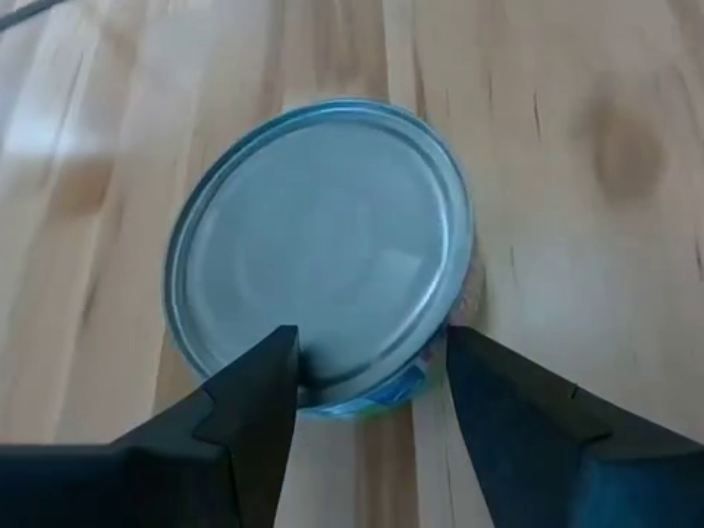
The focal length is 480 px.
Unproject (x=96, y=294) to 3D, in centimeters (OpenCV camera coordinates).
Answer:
(-9.9, 1.2, 17.9)

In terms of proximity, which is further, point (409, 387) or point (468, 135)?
point (468, 135)

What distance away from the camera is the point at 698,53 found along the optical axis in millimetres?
134

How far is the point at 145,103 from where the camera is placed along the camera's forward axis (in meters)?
0.215

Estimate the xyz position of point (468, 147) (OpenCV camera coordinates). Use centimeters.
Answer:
(3.6, -3.6, 14.8)

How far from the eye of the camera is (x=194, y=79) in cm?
20.9

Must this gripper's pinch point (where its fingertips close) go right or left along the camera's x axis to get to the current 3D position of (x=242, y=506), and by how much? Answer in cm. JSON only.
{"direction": "left", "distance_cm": 2.1}

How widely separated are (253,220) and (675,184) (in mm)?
109

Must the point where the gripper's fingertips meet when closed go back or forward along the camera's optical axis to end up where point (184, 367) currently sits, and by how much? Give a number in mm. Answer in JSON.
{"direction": "forward", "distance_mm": 43}

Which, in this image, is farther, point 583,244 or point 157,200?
point 157,200

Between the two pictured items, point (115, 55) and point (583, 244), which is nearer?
point (583, 244)

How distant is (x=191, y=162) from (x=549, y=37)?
136mm

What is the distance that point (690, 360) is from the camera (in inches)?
4.23

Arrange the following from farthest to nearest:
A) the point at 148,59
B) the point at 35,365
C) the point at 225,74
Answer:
the point at 148,59 > the point at 225,74 > the point at 35,365

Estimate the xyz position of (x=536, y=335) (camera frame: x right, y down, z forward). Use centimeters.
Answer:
(4.6, 1.8, 12.0)

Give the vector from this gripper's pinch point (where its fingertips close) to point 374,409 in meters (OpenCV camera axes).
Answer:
(-0.001, 0.017, 0.011)

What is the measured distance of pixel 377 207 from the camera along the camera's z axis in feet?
0.379

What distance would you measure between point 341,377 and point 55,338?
0.135 metres

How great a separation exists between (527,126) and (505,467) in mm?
102

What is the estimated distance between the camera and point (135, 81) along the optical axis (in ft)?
0.738

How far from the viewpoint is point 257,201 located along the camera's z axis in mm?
127

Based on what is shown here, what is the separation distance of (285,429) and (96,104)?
0.211 metres

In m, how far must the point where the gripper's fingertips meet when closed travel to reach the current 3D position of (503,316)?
0.037

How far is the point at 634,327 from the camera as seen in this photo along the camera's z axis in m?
0.114

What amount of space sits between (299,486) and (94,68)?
0.234 meters

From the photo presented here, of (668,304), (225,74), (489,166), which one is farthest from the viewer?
(225,74)

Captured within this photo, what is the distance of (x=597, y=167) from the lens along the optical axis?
13.2 centimetres
